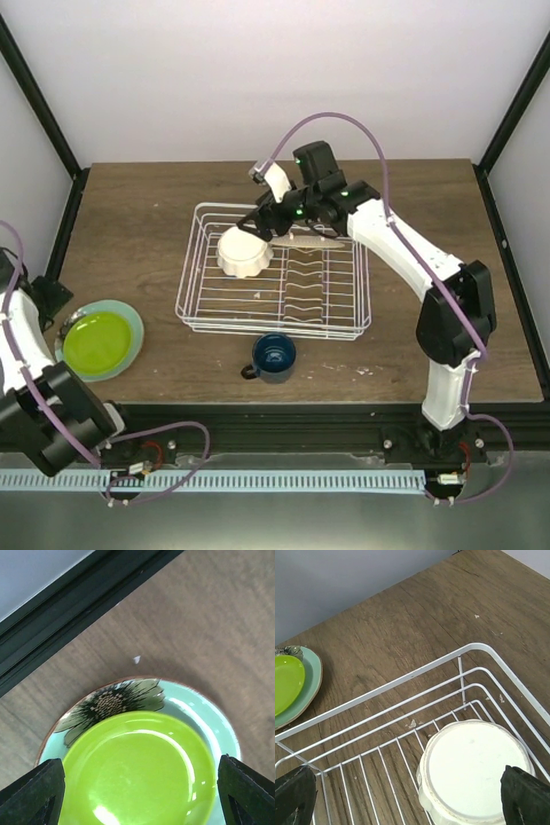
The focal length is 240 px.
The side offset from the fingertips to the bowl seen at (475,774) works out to seven centimetres right.
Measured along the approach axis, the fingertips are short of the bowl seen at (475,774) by twelve centimetres.
